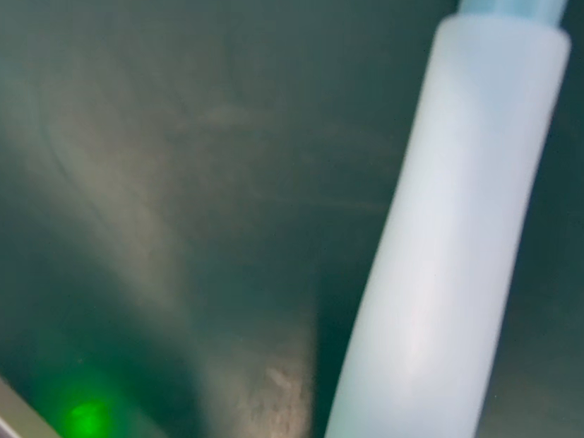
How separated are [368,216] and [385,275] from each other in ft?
0.049

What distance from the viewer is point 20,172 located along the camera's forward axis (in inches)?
3.53

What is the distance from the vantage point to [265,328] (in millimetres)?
93

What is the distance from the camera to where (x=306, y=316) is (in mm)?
91

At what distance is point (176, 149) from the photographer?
83mm

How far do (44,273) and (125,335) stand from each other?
0.064 ft

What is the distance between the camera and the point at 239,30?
2.96 inches

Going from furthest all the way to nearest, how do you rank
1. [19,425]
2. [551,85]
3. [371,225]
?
[19,425]
[371,225]
[551,85]

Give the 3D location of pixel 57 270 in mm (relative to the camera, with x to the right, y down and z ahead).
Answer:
(-46, 10, 96)

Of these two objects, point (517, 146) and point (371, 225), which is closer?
point (517, 146)

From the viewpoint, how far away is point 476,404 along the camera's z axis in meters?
0.071

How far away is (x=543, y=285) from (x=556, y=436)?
3.6 cm

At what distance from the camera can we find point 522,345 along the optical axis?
0.296 feet

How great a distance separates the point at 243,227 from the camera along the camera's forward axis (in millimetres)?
86

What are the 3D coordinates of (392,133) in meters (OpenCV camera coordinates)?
(0.017, -0.013, 0.078)

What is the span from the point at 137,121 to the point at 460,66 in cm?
5.2
